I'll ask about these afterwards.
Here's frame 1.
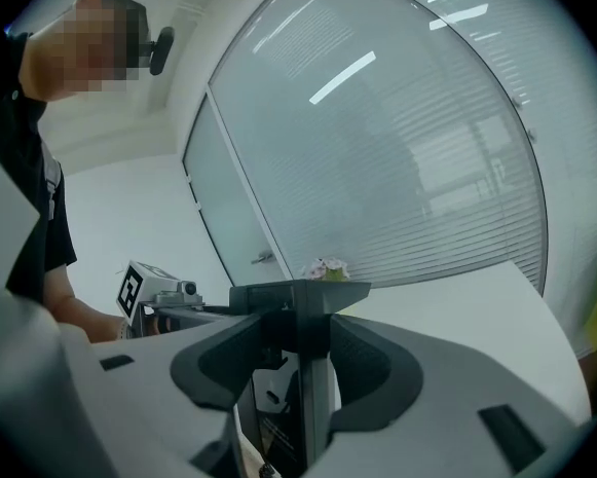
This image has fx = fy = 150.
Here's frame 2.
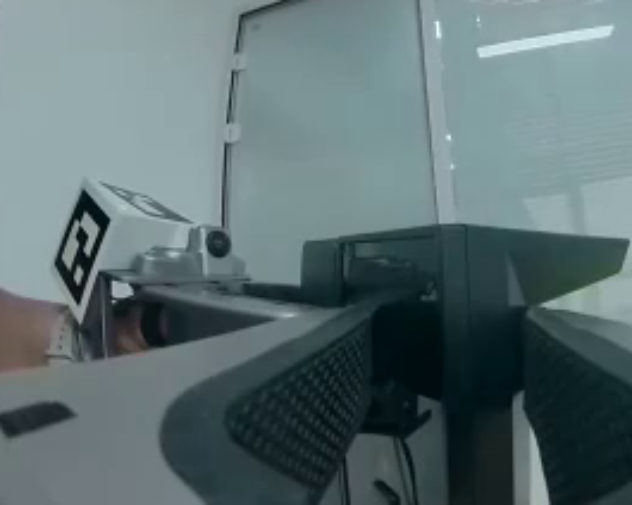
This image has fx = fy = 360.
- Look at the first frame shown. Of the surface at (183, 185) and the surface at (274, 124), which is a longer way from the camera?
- The surface at (183, 185)
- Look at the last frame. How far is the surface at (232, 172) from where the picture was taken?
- 147.9 cm
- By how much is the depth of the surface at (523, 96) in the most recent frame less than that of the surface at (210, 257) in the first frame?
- 49.0 cm
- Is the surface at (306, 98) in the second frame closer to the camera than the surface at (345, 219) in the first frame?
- No
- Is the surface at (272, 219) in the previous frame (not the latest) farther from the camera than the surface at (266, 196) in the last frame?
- No
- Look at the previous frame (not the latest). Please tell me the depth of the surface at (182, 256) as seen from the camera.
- 118.8 cm
